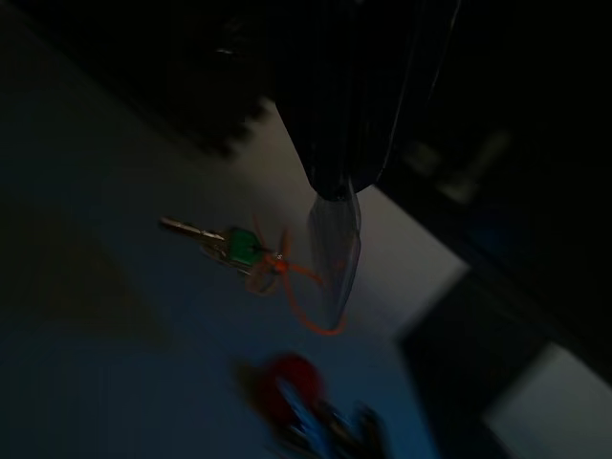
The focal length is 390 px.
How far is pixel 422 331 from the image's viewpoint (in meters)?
0.802

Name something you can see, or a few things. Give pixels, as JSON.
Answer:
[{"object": "holder", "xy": [335, 240]}]

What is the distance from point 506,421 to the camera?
0.824 metres

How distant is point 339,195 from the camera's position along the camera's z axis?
96 mm

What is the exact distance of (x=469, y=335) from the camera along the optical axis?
31.20 inches

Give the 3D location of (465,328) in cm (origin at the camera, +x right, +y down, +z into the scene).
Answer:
(32.5, 21.2, 79.0)

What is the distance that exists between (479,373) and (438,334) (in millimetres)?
126

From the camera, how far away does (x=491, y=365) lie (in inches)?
31.48

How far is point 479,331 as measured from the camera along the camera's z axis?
0.781 meters

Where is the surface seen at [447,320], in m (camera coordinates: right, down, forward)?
(0.287, 0.195, 0.789)

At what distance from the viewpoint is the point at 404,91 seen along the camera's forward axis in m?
0.069

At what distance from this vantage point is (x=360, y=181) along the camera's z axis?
0.297 feet
